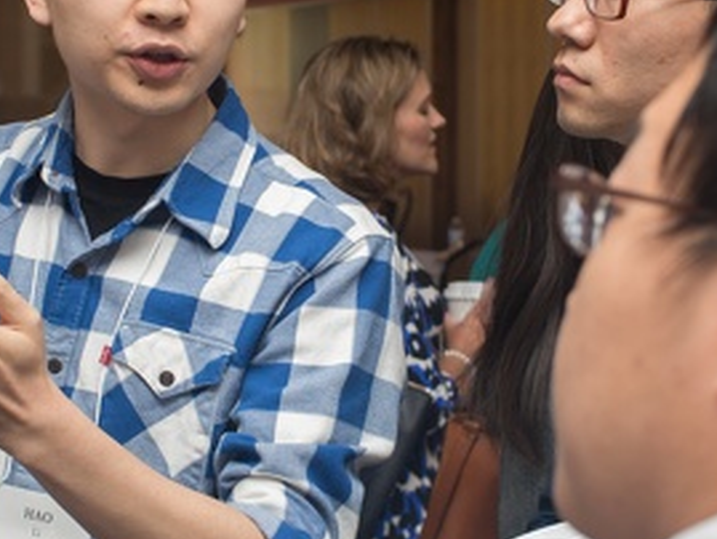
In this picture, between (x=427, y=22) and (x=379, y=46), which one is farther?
(x=427, y=22)

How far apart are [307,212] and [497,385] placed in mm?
327

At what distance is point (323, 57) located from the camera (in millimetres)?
4624

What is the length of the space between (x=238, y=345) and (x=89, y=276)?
6.7 inches

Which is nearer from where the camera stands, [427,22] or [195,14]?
[195,14]

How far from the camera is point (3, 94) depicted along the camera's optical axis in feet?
42.8

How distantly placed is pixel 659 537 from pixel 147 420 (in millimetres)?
785

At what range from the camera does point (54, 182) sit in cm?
161

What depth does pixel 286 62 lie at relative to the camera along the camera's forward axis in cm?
1152

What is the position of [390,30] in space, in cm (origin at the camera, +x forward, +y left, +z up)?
(960, -17, 125)

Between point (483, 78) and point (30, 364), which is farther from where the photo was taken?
point (483, 78)

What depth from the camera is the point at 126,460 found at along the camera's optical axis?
1.26 m

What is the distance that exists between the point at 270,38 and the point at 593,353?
36.8ft

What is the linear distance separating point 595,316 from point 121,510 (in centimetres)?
59

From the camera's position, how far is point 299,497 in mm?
1391

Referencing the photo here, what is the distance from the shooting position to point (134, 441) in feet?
4.81

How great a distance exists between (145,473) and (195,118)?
43cm

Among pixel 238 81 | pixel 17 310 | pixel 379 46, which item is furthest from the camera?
pixel 238 81

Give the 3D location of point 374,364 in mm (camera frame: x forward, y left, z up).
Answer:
(1472, -12, -75)

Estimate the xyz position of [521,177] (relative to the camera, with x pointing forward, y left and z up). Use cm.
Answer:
(188, -16, 9)

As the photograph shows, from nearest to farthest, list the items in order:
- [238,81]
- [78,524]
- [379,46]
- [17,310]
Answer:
[17,310], [78,524], [379,46], [238,81]

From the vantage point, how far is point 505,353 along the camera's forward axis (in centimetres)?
177

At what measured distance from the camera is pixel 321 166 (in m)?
4.57
